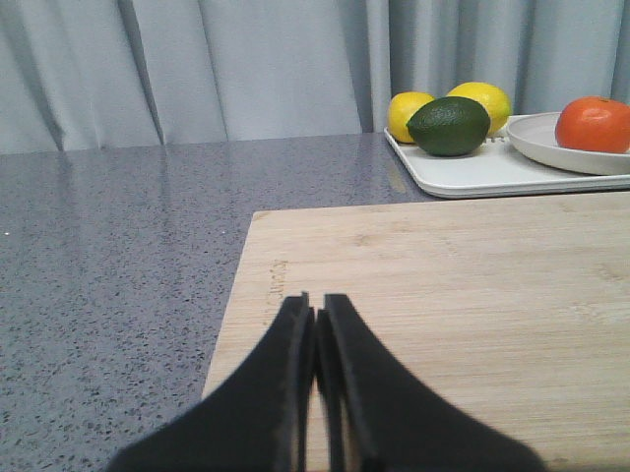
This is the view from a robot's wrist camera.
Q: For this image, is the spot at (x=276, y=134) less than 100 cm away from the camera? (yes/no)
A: yes
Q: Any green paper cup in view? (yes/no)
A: no
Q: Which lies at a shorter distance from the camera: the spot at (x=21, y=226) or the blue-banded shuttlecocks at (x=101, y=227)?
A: I don't see the blue-banded shuttlecocks anywhere in the frame.
